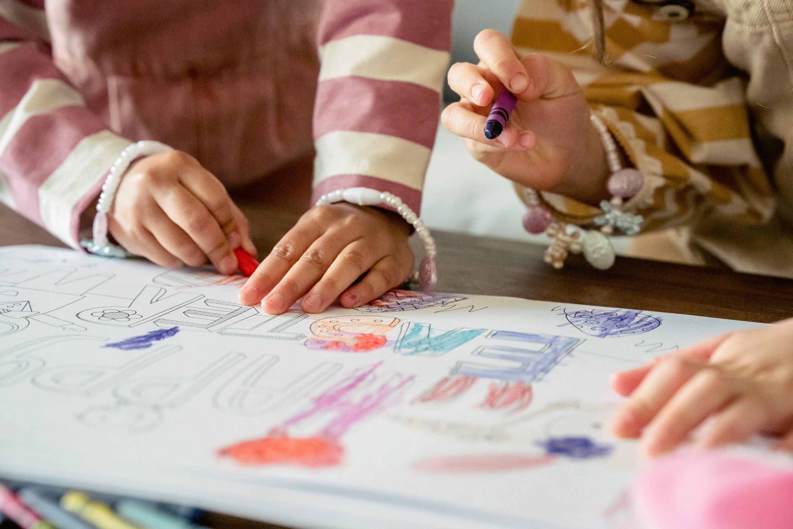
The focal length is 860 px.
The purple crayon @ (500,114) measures 1.0 cm across.
